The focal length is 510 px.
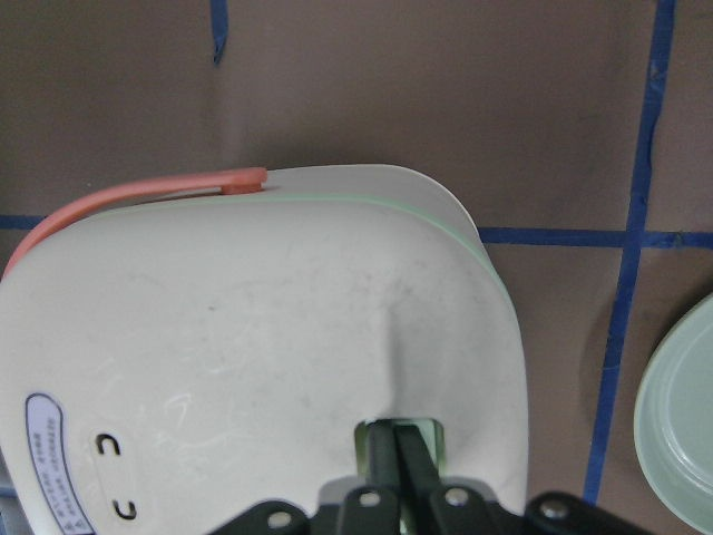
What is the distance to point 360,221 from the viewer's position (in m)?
0.146

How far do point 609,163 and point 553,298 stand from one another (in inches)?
3.37

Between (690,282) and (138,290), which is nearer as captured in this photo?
(138,290)

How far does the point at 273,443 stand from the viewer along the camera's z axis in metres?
0.154

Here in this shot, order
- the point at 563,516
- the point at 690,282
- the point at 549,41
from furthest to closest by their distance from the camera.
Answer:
the point at 690,282
the point at 549,41
the point at 563,516

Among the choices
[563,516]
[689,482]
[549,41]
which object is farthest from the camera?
[689,482]

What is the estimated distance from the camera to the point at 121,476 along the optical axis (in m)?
0.166

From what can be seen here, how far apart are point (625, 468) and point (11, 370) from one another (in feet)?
1.169

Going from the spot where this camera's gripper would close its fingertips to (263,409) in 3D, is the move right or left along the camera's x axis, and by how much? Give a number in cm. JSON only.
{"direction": "left", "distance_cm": 4.0}

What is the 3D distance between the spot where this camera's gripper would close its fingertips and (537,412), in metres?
0.214

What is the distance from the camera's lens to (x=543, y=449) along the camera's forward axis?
1.146 feet

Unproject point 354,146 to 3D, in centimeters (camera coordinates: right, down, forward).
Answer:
(-0.5, -7.0, 30.8)

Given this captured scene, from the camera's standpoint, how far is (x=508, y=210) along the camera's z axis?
30.6 centimetres

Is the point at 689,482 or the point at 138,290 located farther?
the point at 689,482

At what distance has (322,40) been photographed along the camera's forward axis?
293mm

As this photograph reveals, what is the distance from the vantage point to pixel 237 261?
145 mm

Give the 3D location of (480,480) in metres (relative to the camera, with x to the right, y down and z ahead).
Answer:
(0.035, 0.065, 0.155)

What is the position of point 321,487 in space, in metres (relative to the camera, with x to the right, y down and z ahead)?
(-0.013, 0.068, 0.157)

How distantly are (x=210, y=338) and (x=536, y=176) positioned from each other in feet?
0.722

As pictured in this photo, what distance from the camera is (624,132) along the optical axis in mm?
284

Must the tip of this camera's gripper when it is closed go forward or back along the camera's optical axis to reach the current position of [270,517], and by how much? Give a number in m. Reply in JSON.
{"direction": "back", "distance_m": 0.056}

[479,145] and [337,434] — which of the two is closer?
[337,434]

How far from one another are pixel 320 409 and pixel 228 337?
1.33 inches

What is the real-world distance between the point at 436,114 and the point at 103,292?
0.209 m

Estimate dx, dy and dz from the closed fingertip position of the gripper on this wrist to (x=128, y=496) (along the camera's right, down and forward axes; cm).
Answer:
(-8.8, 1.6, 0.9)

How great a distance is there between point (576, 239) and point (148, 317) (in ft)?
0.808

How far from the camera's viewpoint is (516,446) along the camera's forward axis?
0.156 m
